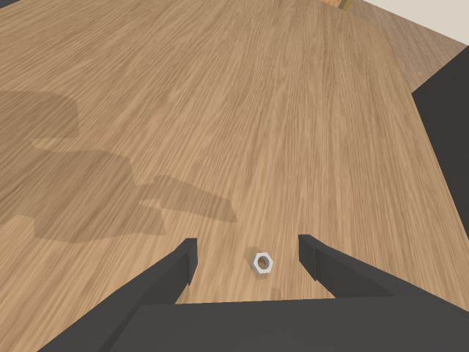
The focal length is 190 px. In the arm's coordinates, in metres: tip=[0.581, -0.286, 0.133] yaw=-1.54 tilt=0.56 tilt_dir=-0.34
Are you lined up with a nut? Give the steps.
Nut: at (267, 261)
Where the gripper would land: (232, 257)
Error right in the image ≈ 0.030 m
Error up in the image ≈ -0.003 m
Image right, in the arm's axes = (cos(yaw), sin(yaw)) = (cos(-1.54), sin(-1.54)) = (0.031, -1.000)
Image up, in the arm's axes = (-sin(yaw), cos(yaw)) = (1.000, 0.031)
Move = error right · image right + error up · image up = 0.030 · (0.031, -1.000) + (-0.003) · (1.000, 0.031) = (-0.002, -0.030) m
Target = tip + move = (0.581, -0.286) + (-0.002, -0.030) = (0.579, -0.316) m
Length of the move = √((-0.002)² + (-0.030)²) = 0.030 m
Lined up (within 0.02 m)? 0.030 ≥ 0.02, so no
